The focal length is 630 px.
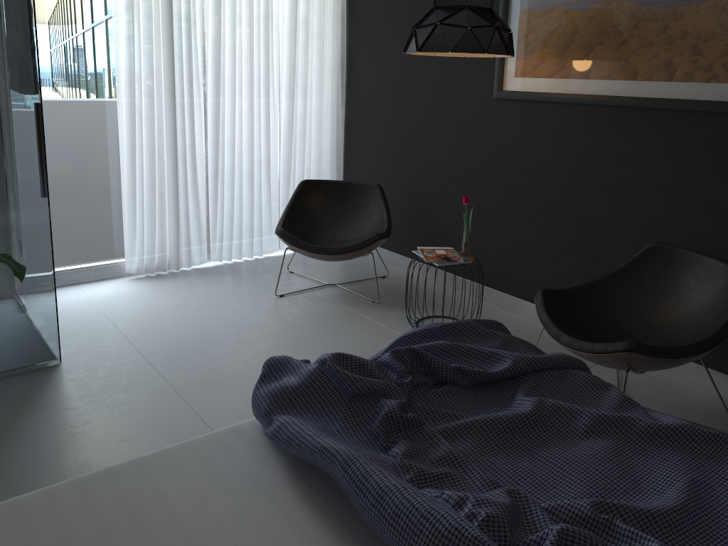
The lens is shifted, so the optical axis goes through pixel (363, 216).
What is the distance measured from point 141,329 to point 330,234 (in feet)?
4.79

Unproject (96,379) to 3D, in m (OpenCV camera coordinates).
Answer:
(-1.26, 0.77, 2.97)

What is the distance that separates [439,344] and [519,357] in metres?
0.25

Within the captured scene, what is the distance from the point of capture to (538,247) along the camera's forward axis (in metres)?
3.82

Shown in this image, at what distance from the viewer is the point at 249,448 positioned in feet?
5.62

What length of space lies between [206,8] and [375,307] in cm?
236

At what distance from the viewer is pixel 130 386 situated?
115 inches

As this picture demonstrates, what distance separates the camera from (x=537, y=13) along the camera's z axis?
11.9 feet

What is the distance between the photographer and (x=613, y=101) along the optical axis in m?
3.29

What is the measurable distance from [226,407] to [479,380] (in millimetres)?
1359

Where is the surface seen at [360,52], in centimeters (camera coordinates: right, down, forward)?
(-3, -131, 500)

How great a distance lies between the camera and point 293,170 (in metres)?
5.04

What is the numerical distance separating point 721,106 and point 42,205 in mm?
3167

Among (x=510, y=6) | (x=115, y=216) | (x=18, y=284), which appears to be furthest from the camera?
(x=115, y=216)

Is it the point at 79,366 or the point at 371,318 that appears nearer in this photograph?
the point at 79,366

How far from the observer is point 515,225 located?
3.94m

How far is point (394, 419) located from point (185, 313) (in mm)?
2493

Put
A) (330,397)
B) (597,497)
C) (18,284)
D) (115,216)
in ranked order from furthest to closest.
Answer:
1. (115,216)
2. (18,284)
3. (330,397)
4. (597,497)

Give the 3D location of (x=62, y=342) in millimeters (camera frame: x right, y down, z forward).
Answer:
(-1606, 669, 3350)

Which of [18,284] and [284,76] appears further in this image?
[284,76]

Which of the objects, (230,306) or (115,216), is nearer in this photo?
(230,306)

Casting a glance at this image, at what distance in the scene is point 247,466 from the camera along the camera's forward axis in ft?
5.36

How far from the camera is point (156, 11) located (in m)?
4.16
